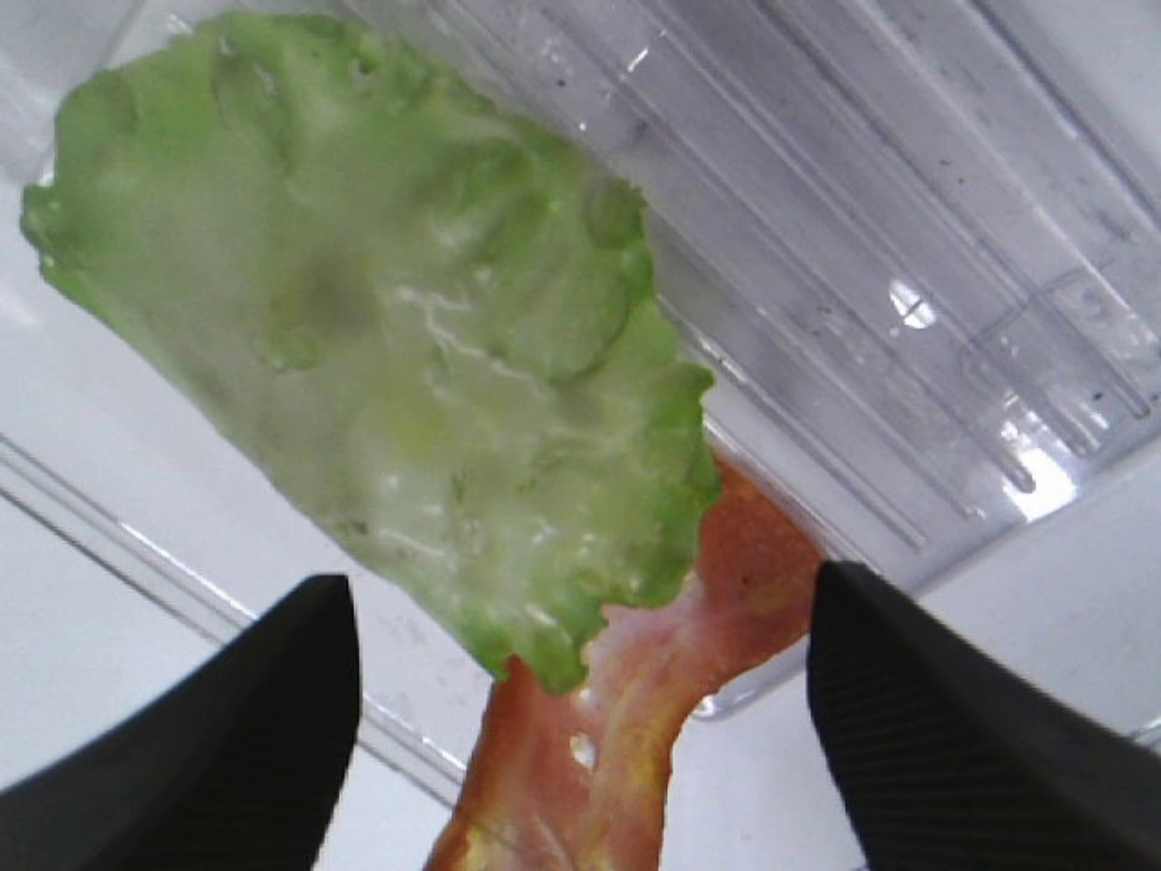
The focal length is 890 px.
| the lettuce measured width | 2.7 in |
| far object the lettuce vs the bacon | the bacon |
| the lettuce length | 4.2 in |
